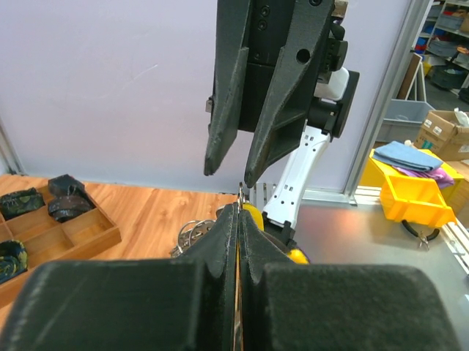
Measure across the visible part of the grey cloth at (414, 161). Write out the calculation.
True size ≈ 24.0 cm
Edges: (379, 147), (434, 169)
Apparent size = √((434 - 379)² + (169 - 147)²) = 59 px
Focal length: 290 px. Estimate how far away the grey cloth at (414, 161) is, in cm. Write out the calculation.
Distance from the camera = focal length × true size / apparent size = 290 × 24.0 / 59 = 118.0 cm
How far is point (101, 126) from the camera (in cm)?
78.7
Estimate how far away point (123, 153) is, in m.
0.833
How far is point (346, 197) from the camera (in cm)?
84.9
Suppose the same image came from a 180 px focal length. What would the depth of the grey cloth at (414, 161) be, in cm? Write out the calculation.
Distance from the camera = focal length × true size / apparent size = 180 × 24.0 / 59 = 73.2 cm
